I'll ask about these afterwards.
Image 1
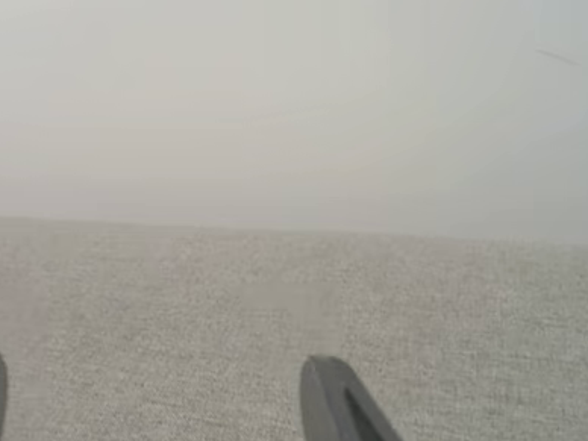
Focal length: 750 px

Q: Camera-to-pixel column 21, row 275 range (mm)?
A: 300 mm
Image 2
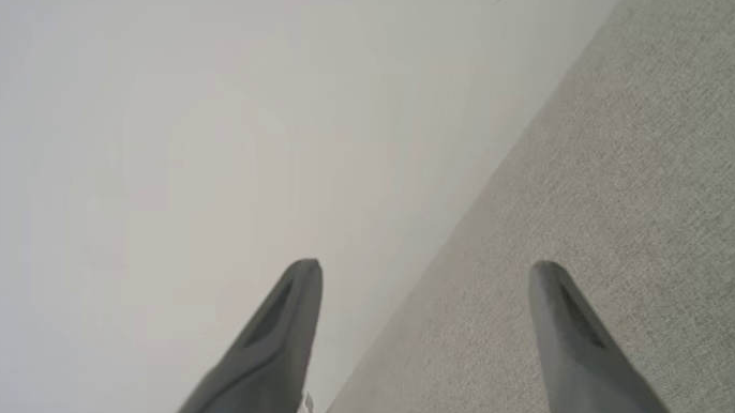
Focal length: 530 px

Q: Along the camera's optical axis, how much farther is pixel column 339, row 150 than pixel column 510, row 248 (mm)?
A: 301 mm
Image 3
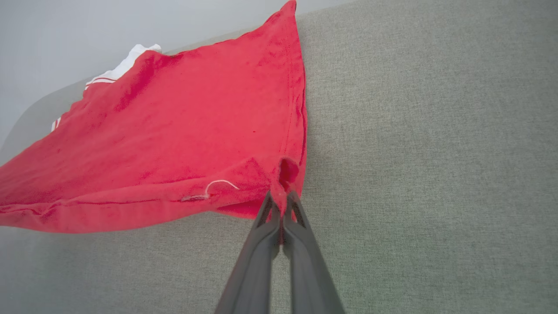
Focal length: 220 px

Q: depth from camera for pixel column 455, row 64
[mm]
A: 207 mm
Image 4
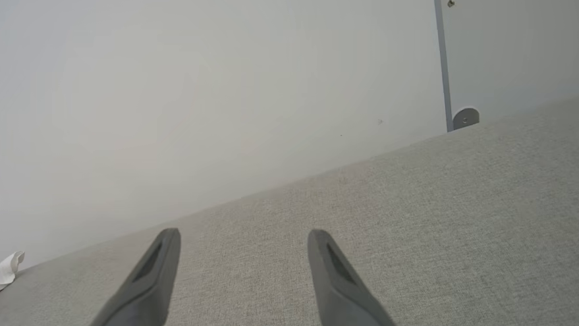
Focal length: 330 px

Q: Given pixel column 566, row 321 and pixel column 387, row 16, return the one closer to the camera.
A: pixel column 566, row 321
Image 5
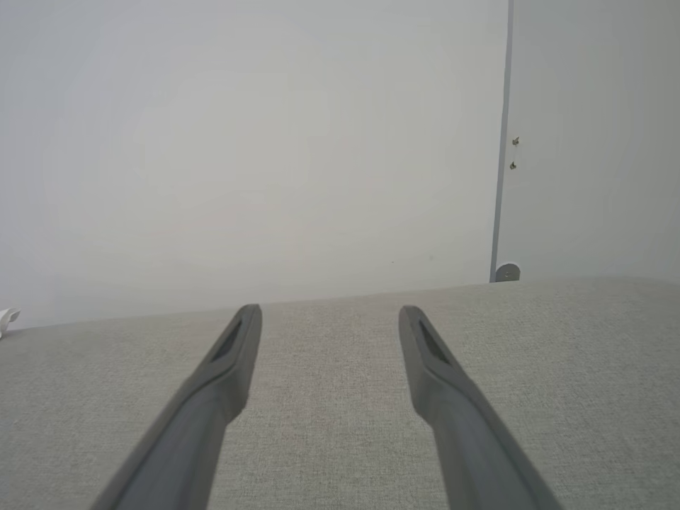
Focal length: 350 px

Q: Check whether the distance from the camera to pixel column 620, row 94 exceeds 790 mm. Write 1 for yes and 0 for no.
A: 0
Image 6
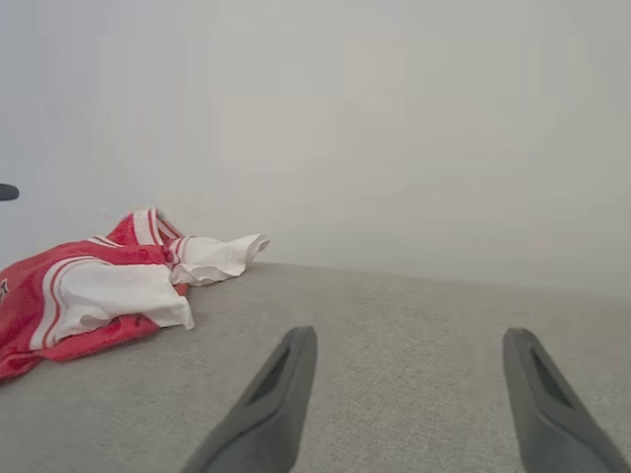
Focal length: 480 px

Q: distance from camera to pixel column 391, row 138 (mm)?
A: 542 mm
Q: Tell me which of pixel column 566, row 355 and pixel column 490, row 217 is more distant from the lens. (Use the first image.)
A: pixel column 490, row 217
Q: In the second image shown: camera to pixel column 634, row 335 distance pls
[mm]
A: 191 mm
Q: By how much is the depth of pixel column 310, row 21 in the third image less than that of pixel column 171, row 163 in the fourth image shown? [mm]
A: 270 mm
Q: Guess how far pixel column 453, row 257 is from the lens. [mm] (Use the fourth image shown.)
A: 235 mm
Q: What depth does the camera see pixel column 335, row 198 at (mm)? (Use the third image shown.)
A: 185 mm
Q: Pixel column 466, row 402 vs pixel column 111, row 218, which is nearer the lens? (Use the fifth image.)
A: pixel column 466, row 402
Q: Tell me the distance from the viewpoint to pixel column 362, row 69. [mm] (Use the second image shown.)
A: 548 mm
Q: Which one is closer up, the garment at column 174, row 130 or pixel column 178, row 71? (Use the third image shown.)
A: the garment at column 174, row 130
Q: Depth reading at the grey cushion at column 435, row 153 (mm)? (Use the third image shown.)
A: 177 mm
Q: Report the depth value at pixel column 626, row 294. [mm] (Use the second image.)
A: 202 mm
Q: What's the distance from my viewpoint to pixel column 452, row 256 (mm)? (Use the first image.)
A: 303 mm
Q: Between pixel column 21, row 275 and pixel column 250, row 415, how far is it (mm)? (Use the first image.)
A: 133 mm
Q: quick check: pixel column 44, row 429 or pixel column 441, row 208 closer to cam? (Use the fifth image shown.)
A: pixel column 44, row 429
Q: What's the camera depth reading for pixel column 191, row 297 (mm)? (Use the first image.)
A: 280 mm
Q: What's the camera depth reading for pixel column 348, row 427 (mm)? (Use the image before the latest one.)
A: 243 mm
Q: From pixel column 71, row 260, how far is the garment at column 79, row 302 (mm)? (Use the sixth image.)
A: 35 mm
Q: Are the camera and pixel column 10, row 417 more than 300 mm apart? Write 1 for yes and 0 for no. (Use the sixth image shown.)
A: 1
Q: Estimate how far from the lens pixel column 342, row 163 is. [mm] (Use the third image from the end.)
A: 589 mm
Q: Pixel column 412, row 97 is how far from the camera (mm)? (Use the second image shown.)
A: 560 mm
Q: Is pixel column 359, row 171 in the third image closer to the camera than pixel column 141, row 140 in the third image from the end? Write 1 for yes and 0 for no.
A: 1
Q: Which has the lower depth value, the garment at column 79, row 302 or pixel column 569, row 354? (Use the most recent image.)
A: pixel column 569, row 354
